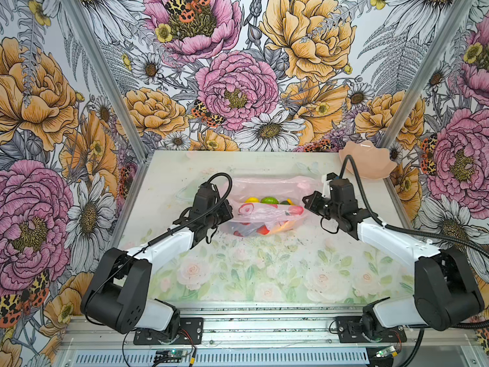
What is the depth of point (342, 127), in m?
1.16
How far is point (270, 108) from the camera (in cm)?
108.0
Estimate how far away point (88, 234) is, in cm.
86.5
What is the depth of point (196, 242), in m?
0.67
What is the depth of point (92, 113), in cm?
88.6
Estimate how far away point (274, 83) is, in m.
1.00
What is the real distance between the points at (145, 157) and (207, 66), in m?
0.58
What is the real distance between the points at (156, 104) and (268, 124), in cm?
49.5
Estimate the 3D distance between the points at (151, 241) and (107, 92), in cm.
73.7
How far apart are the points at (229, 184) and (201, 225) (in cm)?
13.8
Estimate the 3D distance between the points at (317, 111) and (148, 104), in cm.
72.8
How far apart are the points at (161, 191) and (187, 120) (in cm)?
33.9
